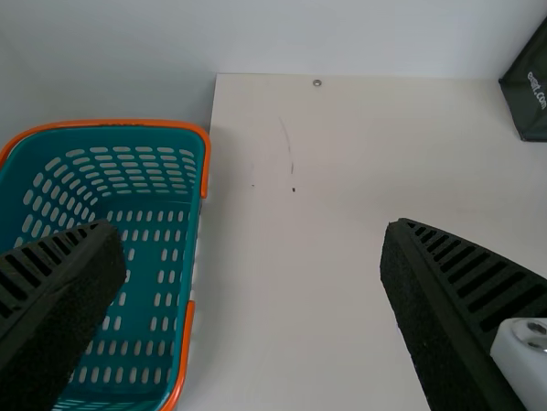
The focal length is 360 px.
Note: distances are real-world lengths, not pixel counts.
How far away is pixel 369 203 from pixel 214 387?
0.30 meters

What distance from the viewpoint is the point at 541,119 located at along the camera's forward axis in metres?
0.51

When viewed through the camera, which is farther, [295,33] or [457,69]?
[457,69]

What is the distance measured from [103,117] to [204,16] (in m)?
0.32

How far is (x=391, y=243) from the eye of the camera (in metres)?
0.11

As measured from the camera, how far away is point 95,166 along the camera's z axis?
0.56 meters

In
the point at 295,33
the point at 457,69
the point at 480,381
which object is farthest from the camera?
the point at 457,69

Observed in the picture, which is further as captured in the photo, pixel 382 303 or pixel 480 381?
pixel 382 303

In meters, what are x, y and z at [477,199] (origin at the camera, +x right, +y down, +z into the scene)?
(0.286, -0.009, 0.494)

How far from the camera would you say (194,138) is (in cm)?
48.9

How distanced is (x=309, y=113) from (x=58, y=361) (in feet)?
1.72

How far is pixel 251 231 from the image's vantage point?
474mm

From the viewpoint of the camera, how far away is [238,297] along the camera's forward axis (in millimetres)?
436

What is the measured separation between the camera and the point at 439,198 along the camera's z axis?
0.49m

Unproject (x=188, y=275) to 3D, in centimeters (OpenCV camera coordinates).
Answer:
(-9.0, 7.4, 38.4)

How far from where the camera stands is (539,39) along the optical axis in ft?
1.68

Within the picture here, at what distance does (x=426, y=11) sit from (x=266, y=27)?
23.0 centimetres
